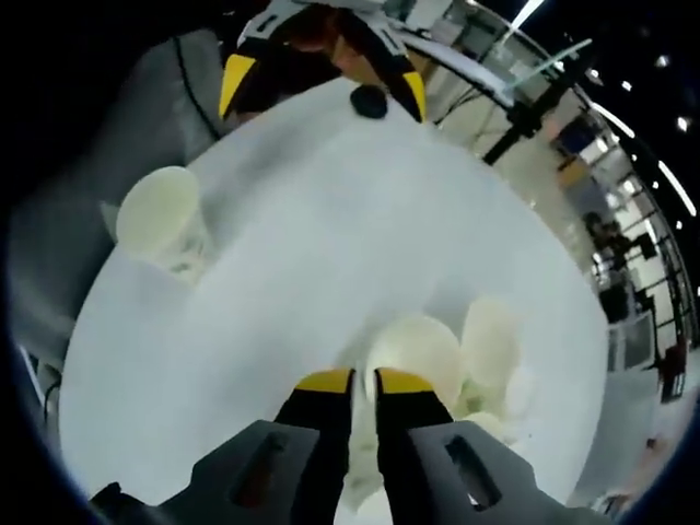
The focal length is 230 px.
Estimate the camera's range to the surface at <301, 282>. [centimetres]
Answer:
20.6 cm
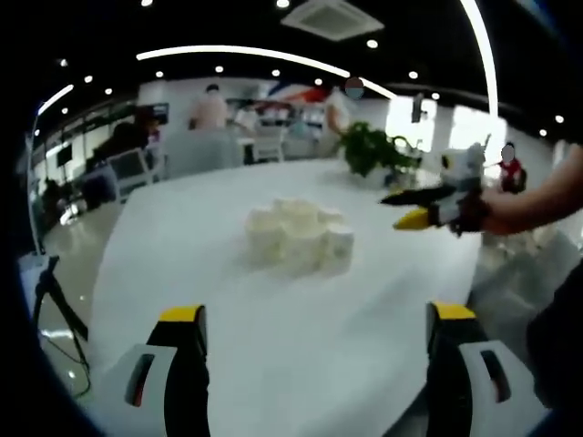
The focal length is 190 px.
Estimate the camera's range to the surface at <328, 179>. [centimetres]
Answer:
94.2 cm
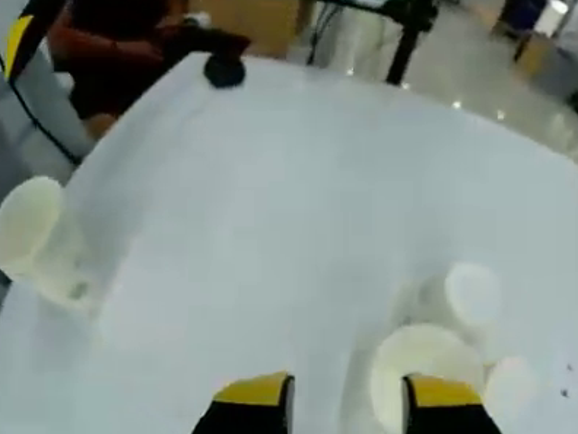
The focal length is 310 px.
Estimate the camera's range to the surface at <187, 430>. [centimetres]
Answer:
17.4 cm
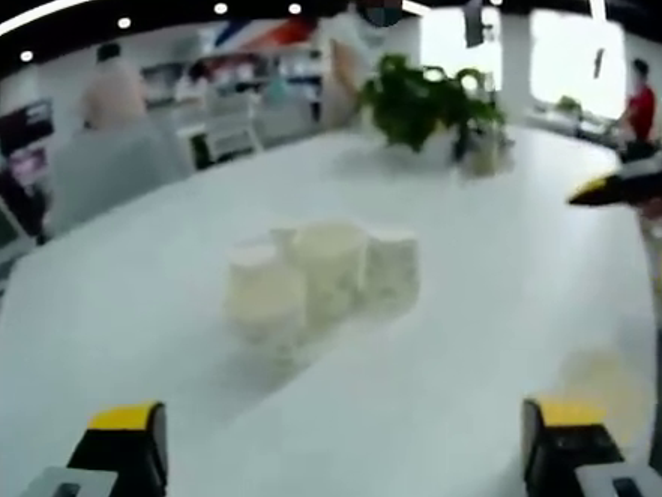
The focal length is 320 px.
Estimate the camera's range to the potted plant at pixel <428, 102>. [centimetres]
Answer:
65.8 cm
